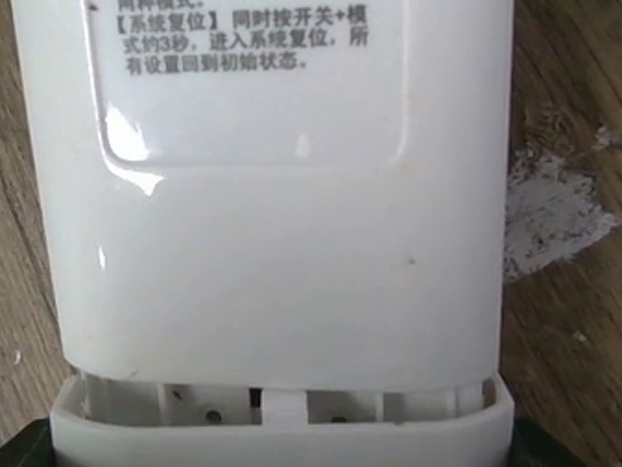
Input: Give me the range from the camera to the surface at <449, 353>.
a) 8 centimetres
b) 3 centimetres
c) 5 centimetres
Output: a)
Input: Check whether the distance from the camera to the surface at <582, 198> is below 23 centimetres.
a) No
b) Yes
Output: b)
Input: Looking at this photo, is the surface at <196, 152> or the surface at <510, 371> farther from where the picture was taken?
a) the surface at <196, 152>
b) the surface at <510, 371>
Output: b)
